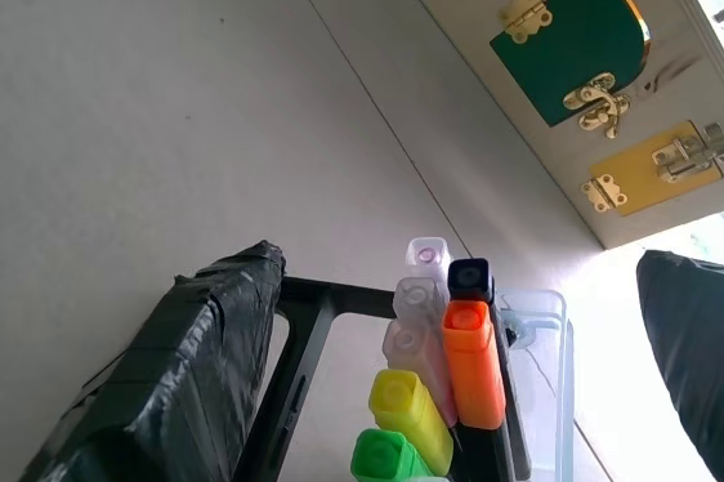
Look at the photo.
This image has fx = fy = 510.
the orange-ended pen depth from viewpoint: 102 mm
the orange-ended pen major axis length: 28 mm
